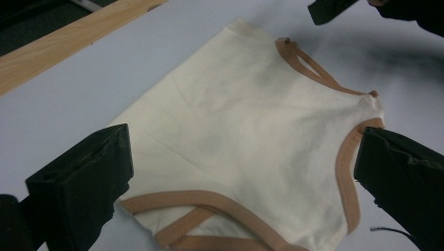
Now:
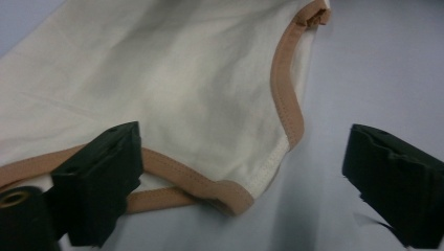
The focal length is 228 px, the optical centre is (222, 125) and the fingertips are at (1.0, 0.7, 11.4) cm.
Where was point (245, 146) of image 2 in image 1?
[314, 221]
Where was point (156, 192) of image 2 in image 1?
[245, 241]
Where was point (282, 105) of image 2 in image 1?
[346, 199]
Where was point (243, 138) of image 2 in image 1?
[313, 215]
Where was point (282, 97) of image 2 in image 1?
[346, 193]
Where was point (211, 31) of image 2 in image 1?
[289, 117]
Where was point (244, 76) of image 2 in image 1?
[316, 165]
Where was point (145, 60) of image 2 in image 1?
[239, 129]
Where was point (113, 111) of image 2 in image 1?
[216, 167]
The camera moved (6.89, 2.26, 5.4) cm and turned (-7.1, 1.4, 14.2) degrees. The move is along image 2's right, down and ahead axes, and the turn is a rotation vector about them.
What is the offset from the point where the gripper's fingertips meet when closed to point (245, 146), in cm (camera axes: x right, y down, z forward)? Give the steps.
Same point in image 1: (314, 221)
Lens distortion: small
Corrected for the turn = (314, 221) rotated by (7.1, -1.4, -14.2) degrees = (321, 166)
Shift in x = 321 - 245 = 76 px
Pixels from centre = 321 - 222 = 99 px
Depth = (focal length · move right - pixels from centre · move ahead) / shift = (228 · 6.89 - 99 · 5.4) / 76 = (1570.92 - 534.6) / 76 = 1036.32 / 76 = 13.6 cm
Right of the camera = (x - centre x) · depth / focal length = (245 - 222) · 13.6 / 228 = 1.4 cm
Down from the camera = (y - centre y) · depth / focal length = (146 - 125) · 13.6 / 228 = 1.3 cm
Offset = (right, down, depth) - fingertips = (1.4, 1.3, 13.6) - (1.0, 0.7, 11.4) = (0.4, 0.6, 2.2) cm
Is that point where the fingertips would close? no
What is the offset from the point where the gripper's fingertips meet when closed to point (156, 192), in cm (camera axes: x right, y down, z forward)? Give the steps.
Same point in image 1: (245, 241)
Lens distortion: small
Corrected for the turn = (245, 241) rotated by (7.1, -1.4, -14.2) degrees = (261, 199)
Shift in x = 261 - 156 = 105 px
Pixels from centre = 261 - 222 = 39 px
Depth = (focal length · move right - pixels from centre · move ahead) / shift = (228 · 6.89 - 39 · 5.4) / 105 = (1570.92 - 210.6) / 105 = 1360.32 / 105 = 13.0 cm
Right of the camera = (x - centre x) · depth / focal length = (156 - 222) · 13.0 / 228 = -3.8 cm
Down from the camera = (y - centre y) · depth / focal length = (192 - 125) · 13.0 / 228 = 3.8 cm
Offset = (right, down, depth) - fingertips = (-3.8, 3.8, 13.0) - (1.0, 0.7, 11.4) = (-4.8, 3.1, 1.6) cm
Is that point where the fingertips would close? no
